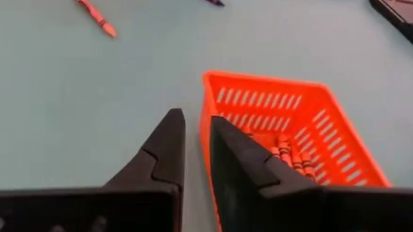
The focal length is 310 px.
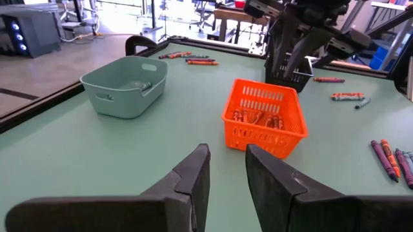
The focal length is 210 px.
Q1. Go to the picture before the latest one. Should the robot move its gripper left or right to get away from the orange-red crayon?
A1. right

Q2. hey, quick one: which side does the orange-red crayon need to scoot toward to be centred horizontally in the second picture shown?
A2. left

